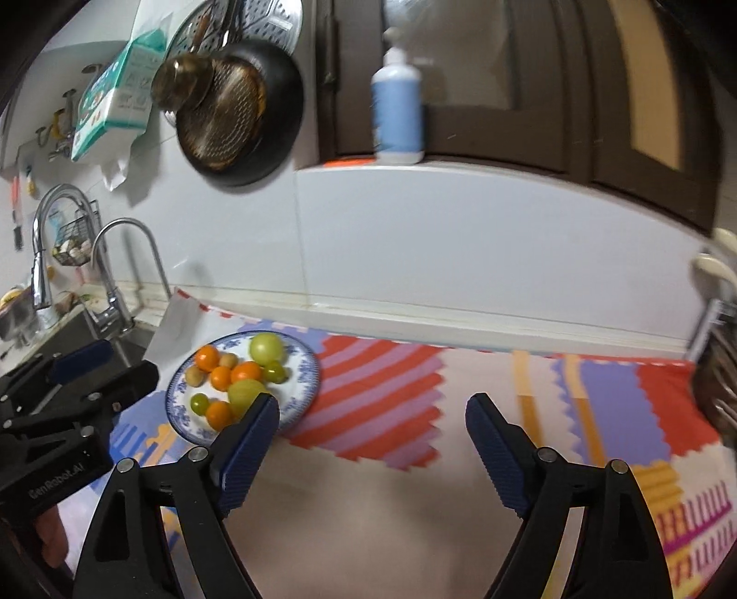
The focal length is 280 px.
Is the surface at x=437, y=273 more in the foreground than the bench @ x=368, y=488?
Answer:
no
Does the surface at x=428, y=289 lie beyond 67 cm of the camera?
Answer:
no
